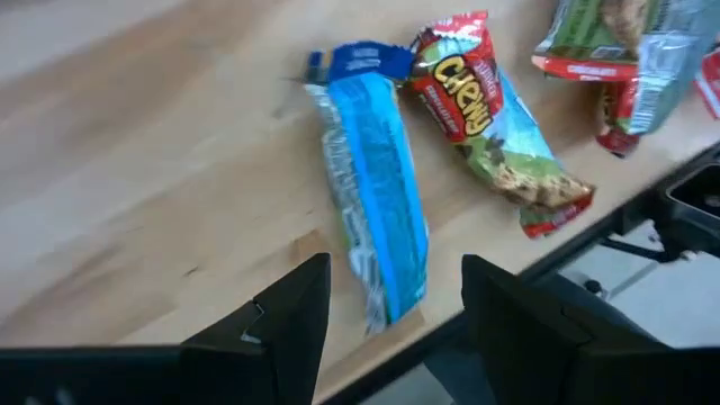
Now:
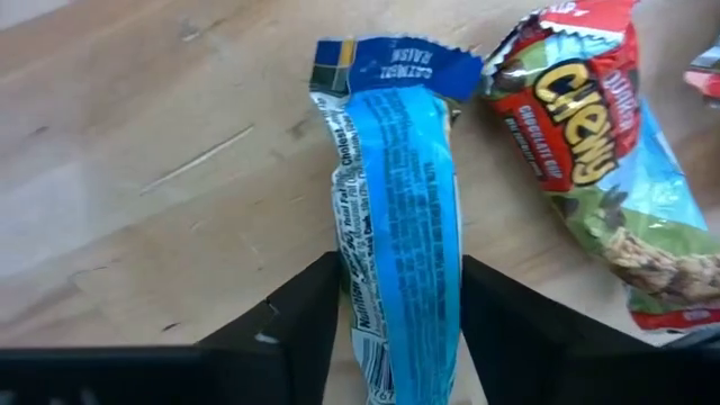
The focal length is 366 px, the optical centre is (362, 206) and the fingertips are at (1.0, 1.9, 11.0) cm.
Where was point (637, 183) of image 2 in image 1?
[509, 133]
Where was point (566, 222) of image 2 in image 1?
[467, 162]
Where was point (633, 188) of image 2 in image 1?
[507, 136]
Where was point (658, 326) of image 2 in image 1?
[538, 232]
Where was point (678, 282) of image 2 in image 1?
[541, 196]
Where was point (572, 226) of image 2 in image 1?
[471, 165]
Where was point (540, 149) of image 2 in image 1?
[443, 113]
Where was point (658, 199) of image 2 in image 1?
[524, 142]
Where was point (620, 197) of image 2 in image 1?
[499, 142]
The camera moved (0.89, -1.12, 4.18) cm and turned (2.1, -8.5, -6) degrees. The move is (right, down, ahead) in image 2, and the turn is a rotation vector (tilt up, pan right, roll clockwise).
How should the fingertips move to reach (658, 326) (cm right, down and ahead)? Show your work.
Same point in image 1: (538, 232)
Lens distortion: small
With the camera's turn undone = (538, 232) rotated by (-2.1, 8.5, 6) degrees = (607, 271)
Disparity in y = 271 - 326 = -55 px
Pixels from centre = 271 - 206 = 65 px
Depth = (focal length * move down - pixels from centre * move ahead) / disparity = (366 * (-1.12) - 65 * 4.18) / (-55) = (-409.92 - 271.7) / (-55) = -681.62 / (-55) = 12.4 cm
Right of the camera ≈ 10.2 cm
Down from the camera ≈ 4.1 cm
From the fingertips = (right, down, depth) - fingertips = (10.2, 4.1, 12.4) - (1.0, 1.9, 11.0) = (9.2, 2.2, 1.4) cm
If I closed now, would that point be between the fingertips? no
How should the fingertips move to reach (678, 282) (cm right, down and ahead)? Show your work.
Same point in image 1: (541, 196)
Lens distortion: small
With the camera's turn undone = (541, 196) rotated by (-2.1, 8.5, 6) degrees = (614, 233)
Disparity in x = 614 - 678 = -64 px
Pixels from centre = 614 - 362 = 252 px
Depth = (focal length * move right - pixels from centre * move ahead) / disparity = (366 * 0.89 - 252 * 4.18) / (-64) = (325.74 - 1053.36) / (-64) = -727.62 / (-64) = 11.4 cm
Right of the camera ≈ 10.0 cm
Down from the camera ≈ 2.4 cm
From the fingertips = (right, down, depth) - fingertips = (10.0, 2.4, 11.4) - (1.0, 1.9, 11.0) = (9.0, 0.5, 0.4) cm
If I closed now, would that point be between the fingertips? no
